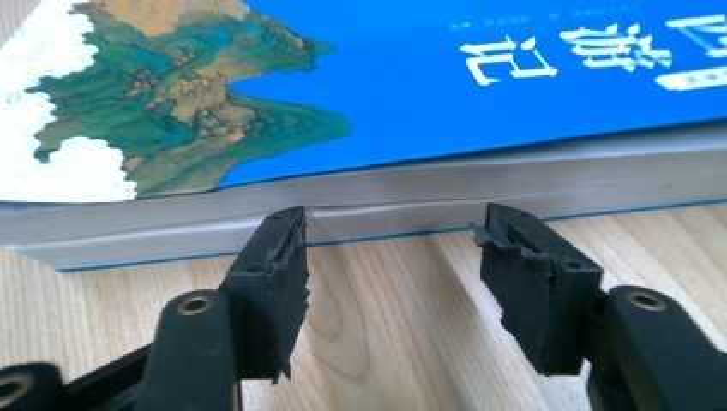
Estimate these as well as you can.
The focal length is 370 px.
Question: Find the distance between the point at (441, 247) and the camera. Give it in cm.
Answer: Around 12.2 cm.

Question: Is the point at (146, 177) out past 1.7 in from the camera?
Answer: Yes.

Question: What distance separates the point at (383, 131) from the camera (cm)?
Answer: Around 9.5 cm.

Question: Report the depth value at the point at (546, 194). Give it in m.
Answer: Around 0.108 m.

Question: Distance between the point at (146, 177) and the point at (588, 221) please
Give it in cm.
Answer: Around 13.4 cm.

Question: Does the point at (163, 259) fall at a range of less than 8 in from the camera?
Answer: Yes.

